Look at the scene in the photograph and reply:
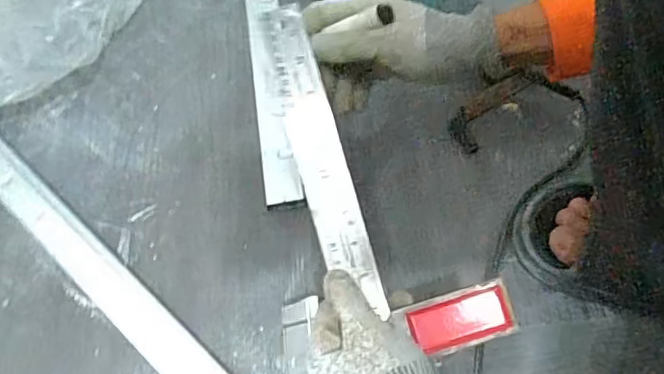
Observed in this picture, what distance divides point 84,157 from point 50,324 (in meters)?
0.172

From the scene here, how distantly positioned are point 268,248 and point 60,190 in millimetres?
220

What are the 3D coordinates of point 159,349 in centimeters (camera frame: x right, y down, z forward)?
(-15.2, 14.5, 53.1)

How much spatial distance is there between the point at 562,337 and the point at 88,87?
22.25 inches

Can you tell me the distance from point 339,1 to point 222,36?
0.253 metres

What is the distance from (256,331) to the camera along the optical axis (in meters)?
0.545

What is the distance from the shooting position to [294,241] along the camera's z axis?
0.572 meters

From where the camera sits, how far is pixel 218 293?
1.839 feet

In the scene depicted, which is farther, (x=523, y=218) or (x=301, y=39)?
(x=523, y=218)

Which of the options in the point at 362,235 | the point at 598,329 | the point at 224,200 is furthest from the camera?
the point at 224,200

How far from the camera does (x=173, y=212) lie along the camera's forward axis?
23.64 inches

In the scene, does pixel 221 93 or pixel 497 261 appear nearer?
pixel 497 261

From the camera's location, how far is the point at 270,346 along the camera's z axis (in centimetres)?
54.1

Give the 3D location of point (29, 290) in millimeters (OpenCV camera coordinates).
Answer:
(-284, 98, 572)

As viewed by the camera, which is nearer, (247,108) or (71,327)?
(71,327)

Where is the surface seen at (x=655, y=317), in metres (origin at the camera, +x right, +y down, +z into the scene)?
(0.299, 0.121, 0.506)

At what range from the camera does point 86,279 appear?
1.856 ft

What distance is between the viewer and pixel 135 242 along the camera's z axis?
23.09 inches

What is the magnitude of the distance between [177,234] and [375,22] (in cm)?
29.5

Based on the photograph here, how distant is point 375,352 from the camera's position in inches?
14.55

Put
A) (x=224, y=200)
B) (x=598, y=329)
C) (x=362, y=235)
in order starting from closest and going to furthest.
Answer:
(x=362, y=235) < (x=598, y=329) < (x=224, y=200)

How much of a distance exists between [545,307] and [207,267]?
328 millimetres

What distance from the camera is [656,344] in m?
0.506
